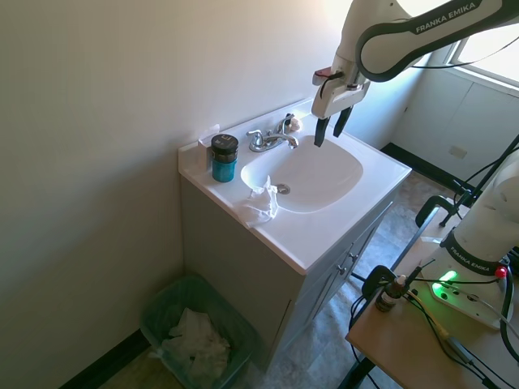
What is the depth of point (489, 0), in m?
0.473
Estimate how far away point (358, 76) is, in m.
0.709
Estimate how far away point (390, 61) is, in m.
0.566
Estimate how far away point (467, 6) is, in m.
0.487
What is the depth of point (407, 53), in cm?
55.2
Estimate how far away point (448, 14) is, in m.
0.502
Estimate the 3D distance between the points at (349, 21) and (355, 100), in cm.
19.9
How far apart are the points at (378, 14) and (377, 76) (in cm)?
14.0
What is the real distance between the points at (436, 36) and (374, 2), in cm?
16.3
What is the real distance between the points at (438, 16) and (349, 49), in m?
0.199
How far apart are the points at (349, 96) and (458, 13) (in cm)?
29.8
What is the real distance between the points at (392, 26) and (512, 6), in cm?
16.4
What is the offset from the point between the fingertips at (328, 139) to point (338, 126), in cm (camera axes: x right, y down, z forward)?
3.0, -3.8, 0.7
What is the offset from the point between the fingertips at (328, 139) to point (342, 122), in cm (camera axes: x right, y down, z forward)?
3.8, -4.4, -0.6
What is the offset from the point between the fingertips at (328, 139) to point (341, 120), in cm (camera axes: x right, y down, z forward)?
3.5, -5.1, -0.8
